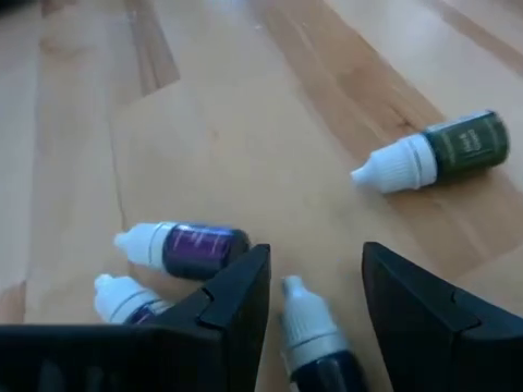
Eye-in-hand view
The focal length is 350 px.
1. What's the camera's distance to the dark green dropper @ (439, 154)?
The camera is 108 mm from the dark green dropper @ (439, 154).
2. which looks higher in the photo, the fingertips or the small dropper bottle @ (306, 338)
The fingertips are higher in the photo.
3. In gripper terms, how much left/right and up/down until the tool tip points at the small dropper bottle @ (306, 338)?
5 mm left and 11 mm down, then it's aligned.
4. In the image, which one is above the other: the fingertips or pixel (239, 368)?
In the image, the fingertips are above pixel (239, 368).
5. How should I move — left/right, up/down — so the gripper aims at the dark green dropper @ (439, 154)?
Correction is 37 mm right and 31 mm up.
